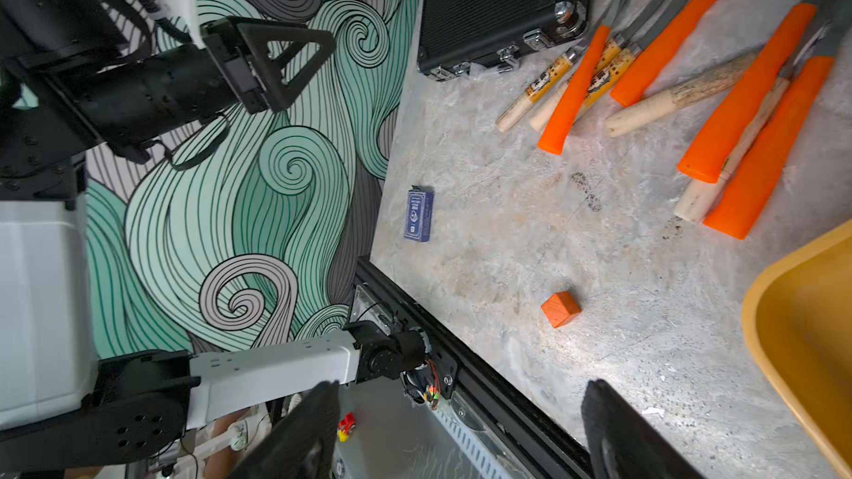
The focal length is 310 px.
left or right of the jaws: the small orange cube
right
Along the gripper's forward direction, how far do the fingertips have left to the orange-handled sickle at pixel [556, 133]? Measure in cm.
30.8
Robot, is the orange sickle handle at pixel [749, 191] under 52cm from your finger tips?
Yep
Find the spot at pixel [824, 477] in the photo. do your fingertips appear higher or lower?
Higher
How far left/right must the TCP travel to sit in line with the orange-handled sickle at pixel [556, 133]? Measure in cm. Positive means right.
+11.5
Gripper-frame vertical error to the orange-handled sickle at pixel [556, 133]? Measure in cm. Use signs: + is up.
+0.7
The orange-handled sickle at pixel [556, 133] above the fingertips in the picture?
Yep
